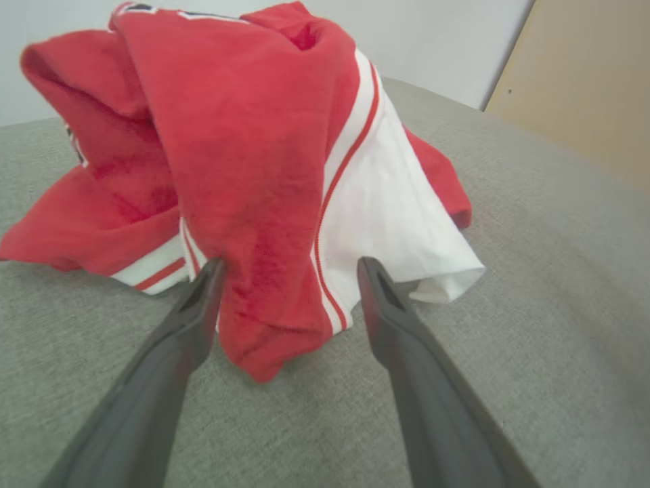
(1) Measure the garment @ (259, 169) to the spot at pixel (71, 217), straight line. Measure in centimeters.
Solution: 9.1 centimeters.
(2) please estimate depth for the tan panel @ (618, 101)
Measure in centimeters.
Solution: 72.7 centimeters.
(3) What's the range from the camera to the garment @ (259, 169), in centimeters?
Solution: 9.9 centimeters.
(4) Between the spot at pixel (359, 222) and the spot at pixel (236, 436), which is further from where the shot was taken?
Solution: The spot at pixel (359, 222).
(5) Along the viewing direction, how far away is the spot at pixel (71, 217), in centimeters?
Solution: 12.5 centimeters.
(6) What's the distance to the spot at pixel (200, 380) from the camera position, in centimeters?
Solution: 11.8 centimeters.
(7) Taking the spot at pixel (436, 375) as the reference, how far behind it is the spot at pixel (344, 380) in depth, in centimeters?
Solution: 6.6 centimeters.
